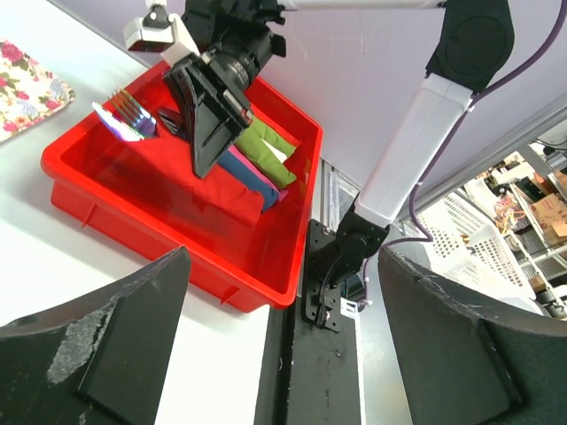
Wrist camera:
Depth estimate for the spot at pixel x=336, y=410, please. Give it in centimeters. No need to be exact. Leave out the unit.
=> 44
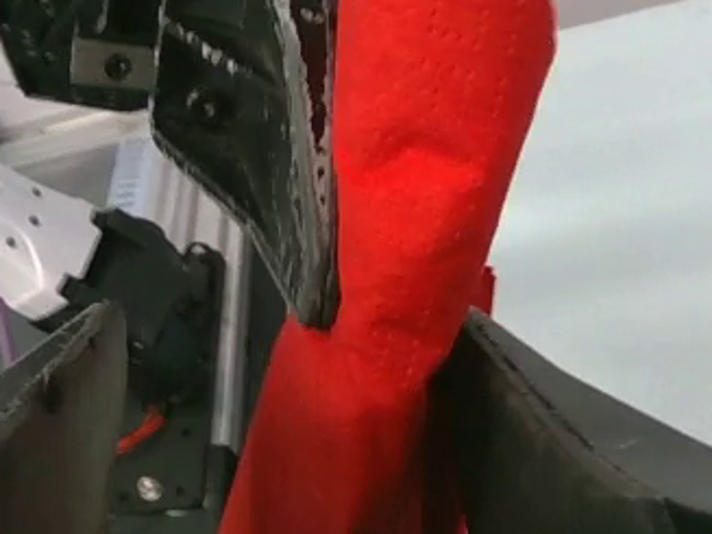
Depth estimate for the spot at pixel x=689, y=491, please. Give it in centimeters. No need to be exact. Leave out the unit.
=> 7
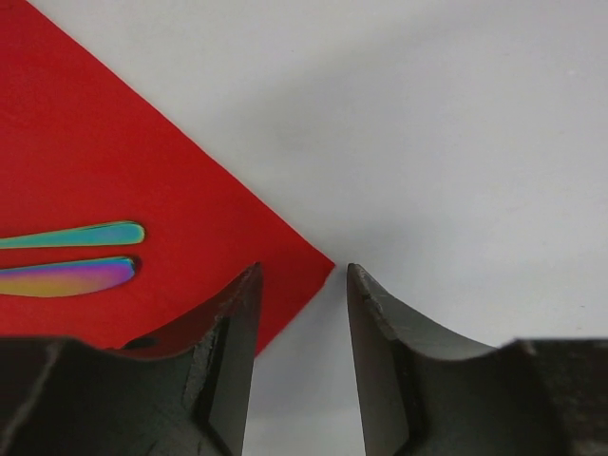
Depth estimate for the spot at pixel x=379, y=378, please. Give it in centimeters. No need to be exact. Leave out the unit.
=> 8
